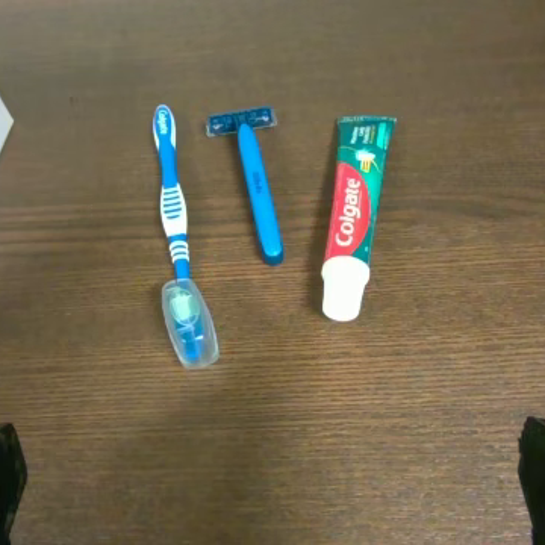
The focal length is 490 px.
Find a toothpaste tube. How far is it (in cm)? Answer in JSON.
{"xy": [364, 130], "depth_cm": 28.3}
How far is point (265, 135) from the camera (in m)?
0.305
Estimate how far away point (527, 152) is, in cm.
28.1
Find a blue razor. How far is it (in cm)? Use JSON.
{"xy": [239, 121], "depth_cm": 30.2}
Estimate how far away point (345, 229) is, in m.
0.230
